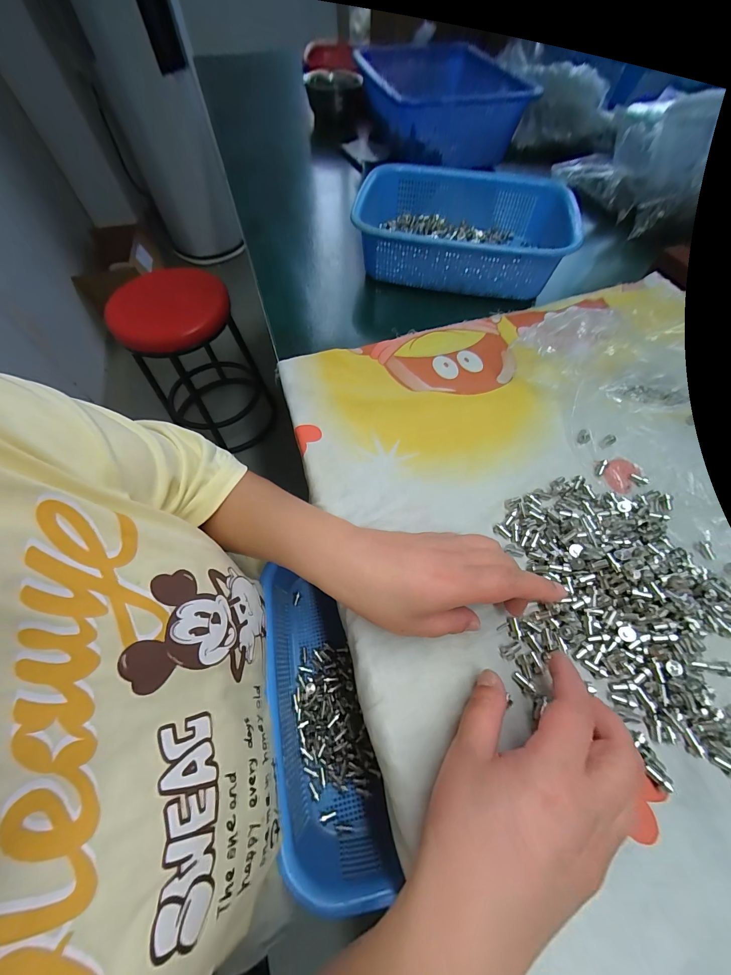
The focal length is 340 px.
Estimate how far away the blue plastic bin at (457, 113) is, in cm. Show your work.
Edge pixels: (364, 93), (539, 93)
Physical span ~ 30.3 cm
Span in the image = 539 - 364 = 175 px
Depth = focal length * physical span / span in the image = 340 * 30.3 / 175 = 58.9 cm
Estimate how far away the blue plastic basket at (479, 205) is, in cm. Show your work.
Edge pixels: (350, 218), (581, 240)
Physical span ~ 32.0 cm
Span in the image = sqrt((581 - 350)**2 + (240 - 218)**2) = 232 px
Depth = focal length * physical span / span in the image = 340 * 32.0 / 232 = 46.9 cm
